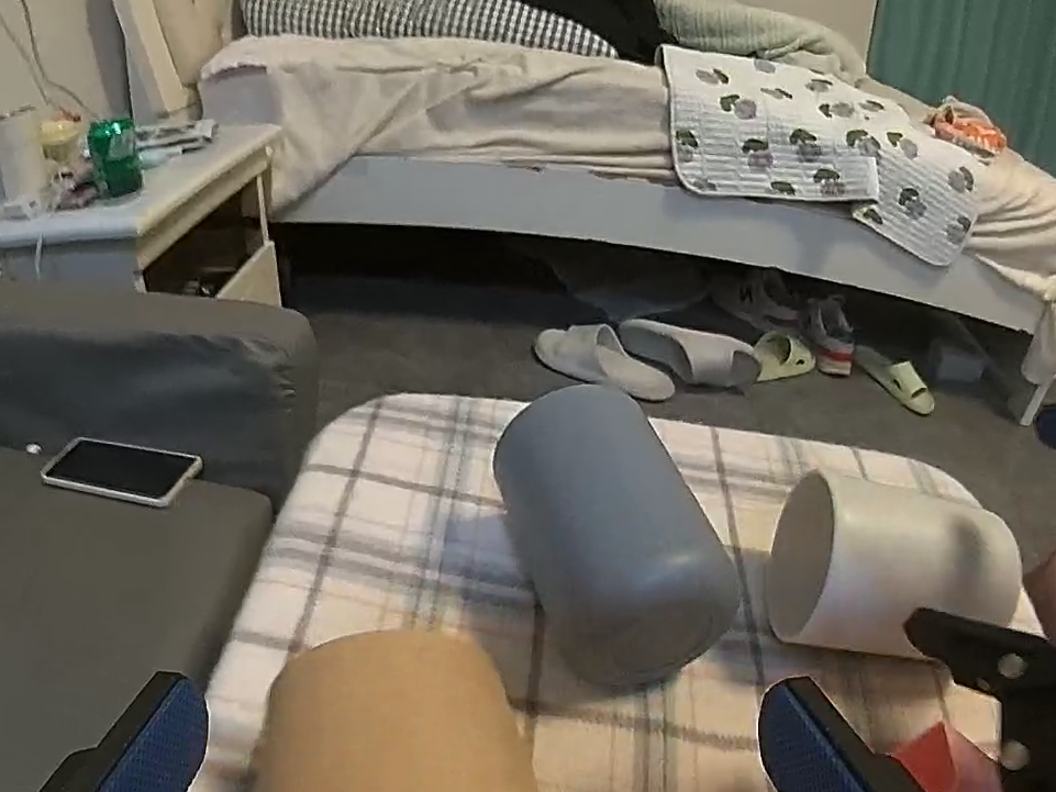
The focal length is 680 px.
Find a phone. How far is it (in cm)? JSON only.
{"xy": [121, 470], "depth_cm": 60.1}
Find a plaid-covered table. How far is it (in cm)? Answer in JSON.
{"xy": [395, 494], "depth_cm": 32.1}
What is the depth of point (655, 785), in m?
0.219
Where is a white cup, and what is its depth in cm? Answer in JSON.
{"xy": [889, 562], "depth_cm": 21.9}
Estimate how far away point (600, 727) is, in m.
0.236
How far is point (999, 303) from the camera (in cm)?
111.8
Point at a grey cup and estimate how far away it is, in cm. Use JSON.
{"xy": [615, 533], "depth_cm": 22.4}
